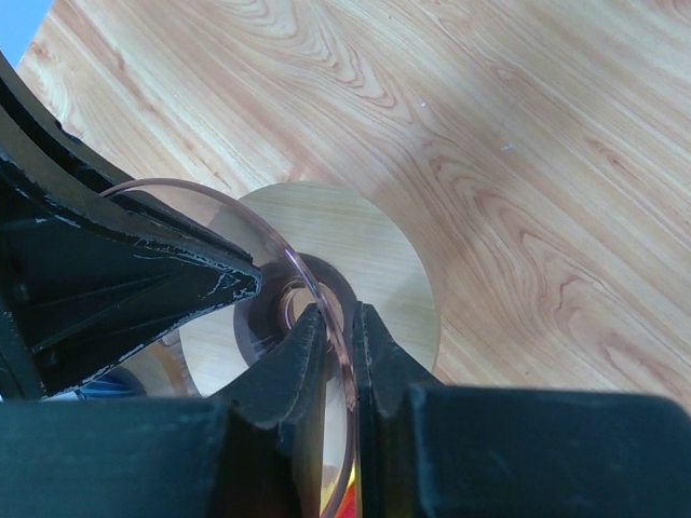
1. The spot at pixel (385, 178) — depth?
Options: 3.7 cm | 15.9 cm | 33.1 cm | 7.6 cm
33.1 cm
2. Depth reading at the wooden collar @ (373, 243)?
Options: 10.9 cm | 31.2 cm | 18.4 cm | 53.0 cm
18.4 cm
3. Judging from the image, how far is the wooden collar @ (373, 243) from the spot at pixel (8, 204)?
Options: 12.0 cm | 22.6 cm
12.0 cm
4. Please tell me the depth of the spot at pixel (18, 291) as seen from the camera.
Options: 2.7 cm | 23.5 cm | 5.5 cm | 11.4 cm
11.4 cm
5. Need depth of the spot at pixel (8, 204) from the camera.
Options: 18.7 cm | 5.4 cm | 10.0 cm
10.0 cm
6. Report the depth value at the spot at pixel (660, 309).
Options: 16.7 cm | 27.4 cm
27.4 cm
